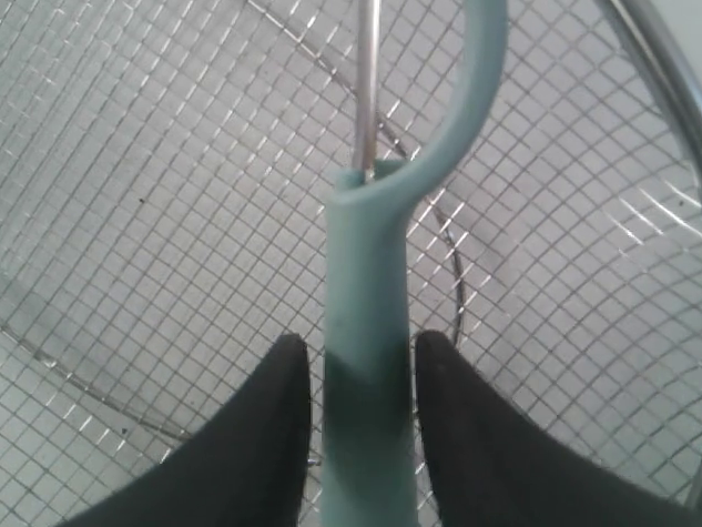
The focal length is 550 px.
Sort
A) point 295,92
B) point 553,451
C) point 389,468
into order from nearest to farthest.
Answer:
point 553,451
point 389,468
point 295,92

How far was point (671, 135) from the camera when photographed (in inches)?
6.24

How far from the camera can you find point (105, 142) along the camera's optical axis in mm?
166

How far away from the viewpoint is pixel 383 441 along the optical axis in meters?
0.101

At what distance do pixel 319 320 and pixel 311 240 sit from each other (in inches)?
0.99

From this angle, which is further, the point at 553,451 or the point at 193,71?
the point at 193,71

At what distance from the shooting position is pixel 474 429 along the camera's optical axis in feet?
0.254

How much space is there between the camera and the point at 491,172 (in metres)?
0.159

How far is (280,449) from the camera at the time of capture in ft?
0.311

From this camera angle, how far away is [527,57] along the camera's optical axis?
156mm

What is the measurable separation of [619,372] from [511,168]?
0.071 meters

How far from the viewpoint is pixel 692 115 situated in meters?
0.096

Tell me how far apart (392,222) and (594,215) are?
91 millimetres

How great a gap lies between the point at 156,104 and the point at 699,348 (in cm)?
17.9

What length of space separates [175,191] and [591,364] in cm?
13.8

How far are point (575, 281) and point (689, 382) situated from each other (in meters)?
0.047

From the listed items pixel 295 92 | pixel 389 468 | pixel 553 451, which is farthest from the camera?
pixel 295 92

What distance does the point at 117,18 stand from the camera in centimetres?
16.0

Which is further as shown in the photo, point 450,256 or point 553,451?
point 450,256

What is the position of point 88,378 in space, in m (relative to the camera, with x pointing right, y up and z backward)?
(-0.083, -0.036, -0.177)

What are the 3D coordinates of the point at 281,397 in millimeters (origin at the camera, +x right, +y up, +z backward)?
(-12, -24, -97)

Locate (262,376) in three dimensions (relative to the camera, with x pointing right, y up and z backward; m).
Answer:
(-0.016, -0.021, -0.101)

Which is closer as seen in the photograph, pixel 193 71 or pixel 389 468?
pixel 389 468
